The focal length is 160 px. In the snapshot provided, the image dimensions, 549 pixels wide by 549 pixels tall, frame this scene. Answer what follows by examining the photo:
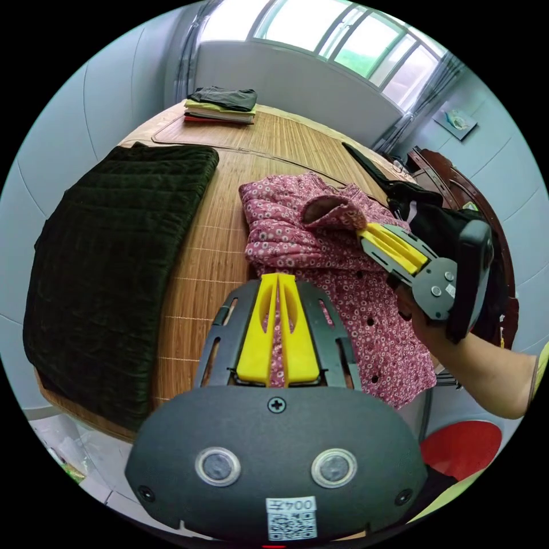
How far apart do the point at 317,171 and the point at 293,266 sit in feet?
1.364

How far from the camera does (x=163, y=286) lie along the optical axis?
0.192 m

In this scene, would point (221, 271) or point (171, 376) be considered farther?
point (221, 271)

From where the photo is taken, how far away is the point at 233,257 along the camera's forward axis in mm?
271

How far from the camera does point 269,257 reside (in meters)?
0.233

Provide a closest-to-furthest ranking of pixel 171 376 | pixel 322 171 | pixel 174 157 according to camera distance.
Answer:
pixel 171 376, pixel 174 157, pixel 322 171

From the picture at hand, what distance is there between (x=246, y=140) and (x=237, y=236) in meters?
0.411

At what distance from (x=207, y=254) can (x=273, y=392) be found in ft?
0.828

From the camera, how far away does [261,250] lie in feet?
0.768

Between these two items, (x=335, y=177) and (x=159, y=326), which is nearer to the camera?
(x=159, y=326)

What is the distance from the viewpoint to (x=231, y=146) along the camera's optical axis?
1.265 ft

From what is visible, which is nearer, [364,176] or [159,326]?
[159,326]

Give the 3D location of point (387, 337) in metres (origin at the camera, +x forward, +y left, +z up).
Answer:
(0.284, -0.238, -0.123)

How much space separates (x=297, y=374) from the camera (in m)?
0.062

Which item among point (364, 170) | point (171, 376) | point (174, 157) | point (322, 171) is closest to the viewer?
point (171, 376)

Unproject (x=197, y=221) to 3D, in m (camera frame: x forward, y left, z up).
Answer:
(0.271, 0.147, 0.109)

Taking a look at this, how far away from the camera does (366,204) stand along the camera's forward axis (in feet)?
1.389

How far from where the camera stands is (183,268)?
0.238 m

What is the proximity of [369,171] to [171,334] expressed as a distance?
3.339 feet

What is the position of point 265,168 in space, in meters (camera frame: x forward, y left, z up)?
(0.382, 0.030, 0.306)

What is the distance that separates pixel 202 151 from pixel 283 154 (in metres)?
0.287

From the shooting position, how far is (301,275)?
0.260m

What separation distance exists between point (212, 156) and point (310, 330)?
1.292ft
